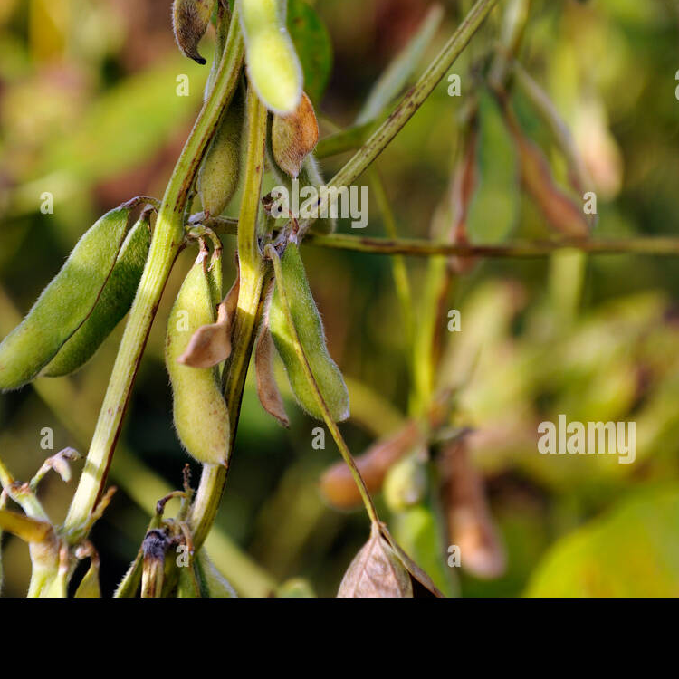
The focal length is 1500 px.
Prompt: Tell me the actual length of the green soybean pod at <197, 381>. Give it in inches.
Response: Measured end to end, the green soybean pod at <197, 381> is approximately 1.7 inches.

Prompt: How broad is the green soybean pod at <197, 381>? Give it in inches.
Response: To fit around the green soybean pod at <197, 381>, the fingers should spread 0.4 inches.

